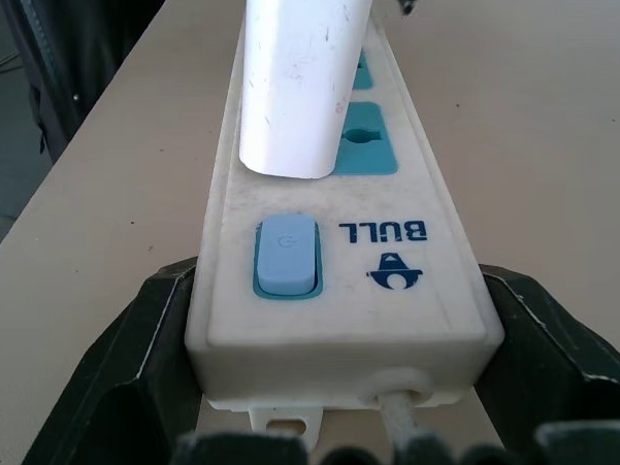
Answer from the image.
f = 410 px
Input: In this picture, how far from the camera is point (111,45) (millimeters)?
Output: 515
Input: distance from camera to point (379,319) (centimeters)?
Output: 7.2
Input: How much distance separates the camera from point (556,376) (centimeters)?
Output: 6.3
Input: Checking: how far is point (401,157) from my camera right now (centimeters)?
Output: 10.1
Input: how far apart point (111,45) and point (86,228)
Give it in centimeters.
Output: 48.0
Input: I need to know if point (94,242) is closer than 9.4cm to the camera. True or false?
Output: false
